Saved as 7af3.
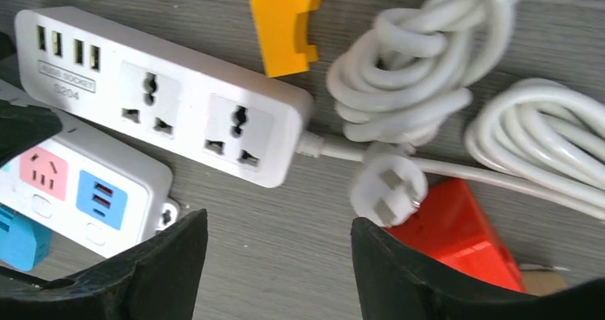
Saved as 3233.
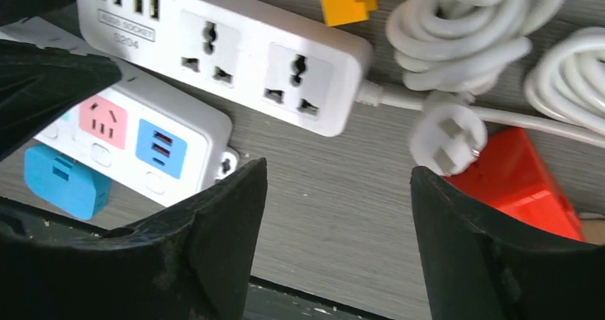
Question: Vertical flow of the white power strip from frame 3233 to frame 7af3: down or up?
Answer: down

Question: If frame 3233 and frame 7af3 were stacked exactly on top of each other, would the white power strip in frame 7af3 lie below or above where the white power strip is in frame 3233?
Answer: below

